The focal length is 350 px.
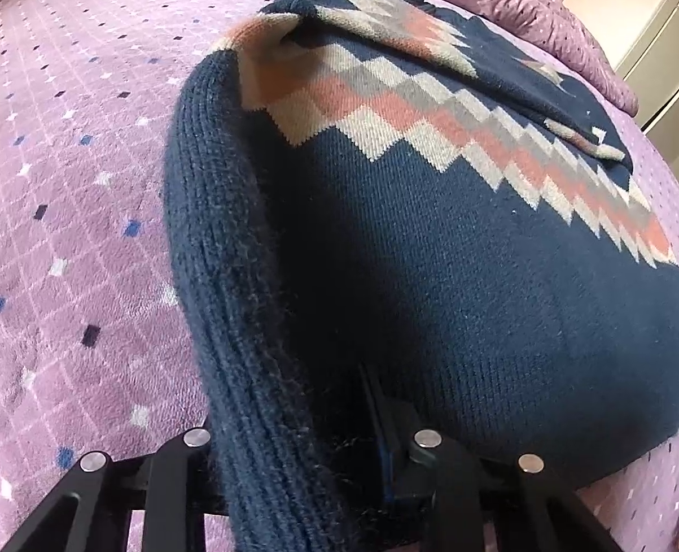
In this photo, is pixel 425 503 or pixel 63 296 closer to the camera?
pixel 425 503

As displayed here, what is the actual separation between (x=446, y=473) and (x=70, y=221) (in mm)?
171

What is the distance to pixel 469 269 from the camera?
16.6cm

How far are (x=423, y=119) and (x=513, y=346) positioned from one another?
165mm

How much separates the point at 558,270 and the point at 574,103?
1.157 feet

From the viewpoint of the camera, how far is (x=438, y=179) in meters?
0.196

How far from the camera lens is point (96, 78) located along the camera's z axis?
0.173 metres

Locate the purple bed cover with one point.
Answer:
[0,207]

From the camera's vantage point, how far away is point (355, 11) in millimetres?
276

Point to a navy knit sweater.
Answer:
[452,276]

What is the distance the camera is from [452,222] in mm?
180

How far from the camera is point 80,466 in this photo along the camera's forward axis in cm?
5.5

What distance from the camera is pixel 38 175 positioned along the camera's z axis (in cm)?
12.6

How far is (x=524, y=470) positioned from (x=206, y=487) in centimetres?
7.2

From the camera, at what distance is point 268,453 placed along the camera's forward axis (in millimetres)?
63

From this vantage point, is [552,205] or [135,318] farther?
[552,205]

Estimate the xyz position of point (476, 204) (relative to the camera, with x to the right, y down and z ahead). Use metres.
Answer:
(0.082, -0.043, 0.196)

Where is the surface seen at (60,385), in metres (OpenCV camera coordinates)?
(-0.105, 0.041, 0.096)

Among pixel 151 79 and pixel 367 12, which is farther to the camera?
pixel 367 12

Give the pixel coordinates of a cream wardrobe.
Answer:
[677,39]
